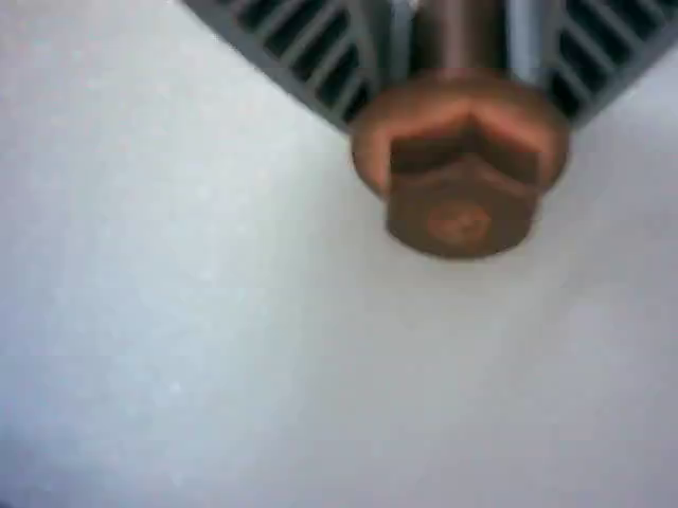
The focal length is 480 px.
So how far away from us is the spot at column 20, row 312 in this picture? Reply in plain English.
Roughly 6.0 in.
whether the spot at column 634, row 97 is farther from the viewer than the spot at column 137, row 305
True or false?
false
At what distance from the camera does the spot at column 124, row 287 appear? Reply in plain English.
Looks like 5.9 in.
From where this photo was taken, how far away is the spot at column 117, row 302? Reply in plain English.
6.0 in, roughly.
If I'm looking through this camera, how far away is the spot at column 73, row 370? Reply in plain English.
About 6.4 in.
